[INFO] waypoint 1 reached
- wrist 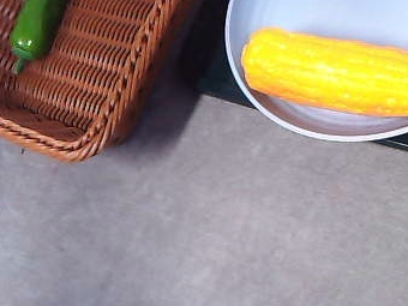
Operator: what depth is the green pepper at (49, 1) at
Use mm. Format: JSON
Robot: {"result_mm": 490}
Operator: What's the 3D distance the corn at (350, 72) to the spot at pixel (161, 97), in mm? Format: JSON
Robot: {"result_mm": 168}
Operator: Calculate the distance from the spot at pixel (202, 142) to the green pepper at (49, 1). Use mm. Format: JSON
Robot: {"result_mm": 193}
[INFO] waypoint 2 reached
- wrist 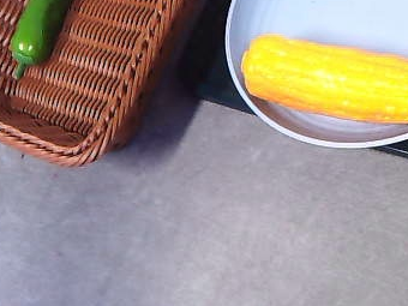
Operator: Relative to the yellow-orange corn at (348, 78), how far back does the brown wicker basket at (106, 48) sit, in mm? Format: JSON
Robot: {"result_mm": 143}
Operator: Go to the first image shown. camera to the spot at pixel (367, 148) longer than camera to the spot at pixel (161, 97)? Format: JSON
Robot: {"result": false}
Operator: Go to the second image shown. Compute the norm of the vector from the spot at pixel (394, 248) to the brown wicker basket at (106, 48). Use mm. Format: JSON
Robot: {"result_mm": 288}
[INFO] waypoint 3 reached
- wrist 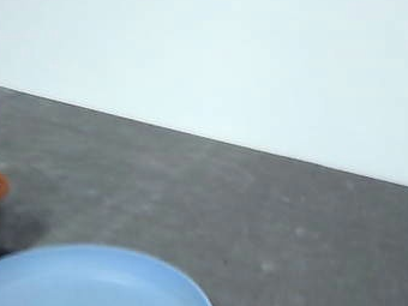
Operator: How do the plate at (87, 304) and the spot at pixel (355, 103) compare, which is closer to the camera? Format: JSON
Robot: {"result": "plate at (87, 304)"}
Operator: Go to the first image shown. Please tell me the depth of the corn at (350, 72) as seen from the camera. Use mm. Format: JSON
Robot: {"result_mm": 329}
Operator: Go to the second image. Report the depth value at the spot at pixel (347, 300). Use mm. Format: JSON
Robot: {"result_mm": 327}
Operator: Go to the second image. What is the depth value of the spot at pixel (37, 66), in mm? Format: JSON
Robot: {"result_mm": 500}
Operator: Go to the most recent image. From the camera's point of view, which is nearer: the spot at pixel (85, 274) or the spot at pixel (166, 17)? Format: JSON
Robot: {"result": "spot at pixel (85, 274)"}
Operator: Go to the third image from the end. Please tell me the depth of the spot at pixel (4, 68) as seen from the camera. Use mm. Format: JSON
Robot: {"result_mm": 503}
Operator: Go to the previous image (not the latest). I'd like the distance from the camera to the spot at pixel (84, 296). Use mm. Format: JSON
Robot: {"result_mm": 409}
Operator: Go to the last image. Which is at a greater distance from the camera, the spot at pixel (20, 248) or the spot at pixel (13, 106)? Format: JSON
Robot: {"result": "spot at pixel (13, 106)"}
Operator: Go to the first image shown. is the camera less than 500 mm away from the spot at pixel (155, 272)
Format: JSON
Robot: {"result": true}
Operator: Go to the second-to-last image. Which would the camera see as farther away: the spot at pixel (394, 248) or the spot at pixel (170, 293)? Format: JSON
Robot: {"result": "spot at pixel (170, 293)"}
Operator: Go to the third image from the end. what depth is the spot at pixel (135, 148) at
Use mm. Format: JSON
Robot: {"result_mm": 437}
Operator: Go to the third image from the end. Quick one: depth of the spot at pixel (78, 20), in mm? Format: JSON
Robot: {"result_mm": 496}
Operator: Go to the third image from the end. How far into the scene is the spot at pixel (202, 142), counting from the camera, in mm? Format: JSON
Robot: {"result_mm": 413}
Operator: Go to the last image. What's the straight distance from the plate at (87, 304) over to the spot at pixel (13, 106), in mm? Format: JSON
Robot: {"result_mm": 475}
